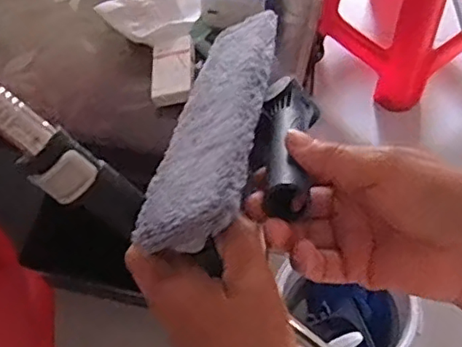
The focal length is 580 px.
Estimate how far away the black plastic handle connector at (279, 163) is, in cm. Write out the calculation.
Edges: (291, 79), (291, 221)
True span: about 7.9 cm
Span in the image = 221 - 79 = 142 px
Distance from the camera = focal length * true span / span in the image = 580 * 7.9 / 142 = 32.3 cm
